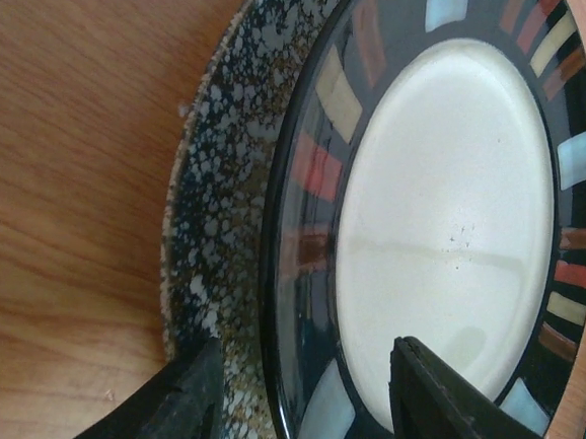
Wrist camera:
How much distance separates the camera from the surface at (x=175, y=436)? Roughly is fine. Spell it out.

Seven centimetres.

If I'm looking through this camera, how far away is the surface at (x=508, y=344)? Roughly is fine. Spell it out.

Twenty centimetres.

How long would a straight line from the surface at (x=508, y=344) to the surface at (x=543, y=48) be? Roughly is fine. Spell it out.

Fourteen centimetres.

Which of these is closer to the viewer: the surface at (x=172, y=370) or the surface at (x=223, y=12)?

The surface at (x=172, y=370).

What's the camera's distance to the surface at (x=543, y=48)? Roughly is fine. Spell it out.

Seventeen centimetres.

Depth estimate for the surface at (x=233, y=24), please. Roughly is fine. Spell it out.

Nine centimetres.

